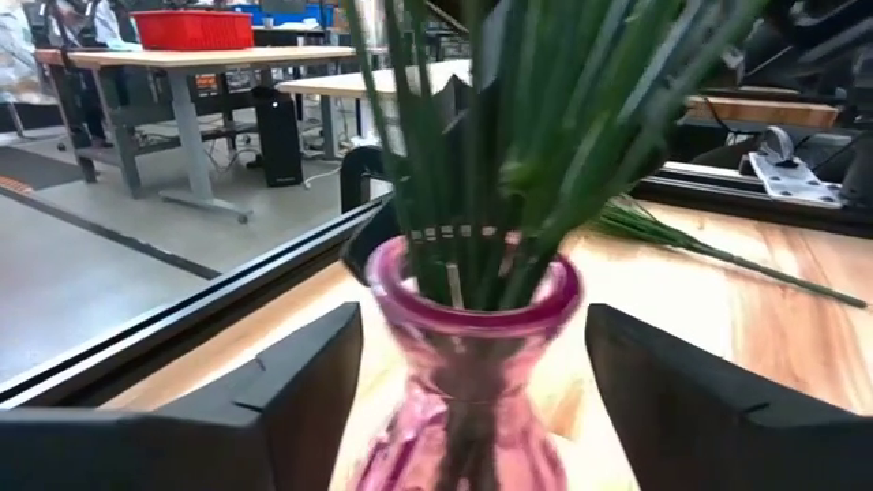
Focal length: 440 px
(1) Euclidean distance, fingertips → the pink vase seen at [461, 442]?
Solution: 29mm away.
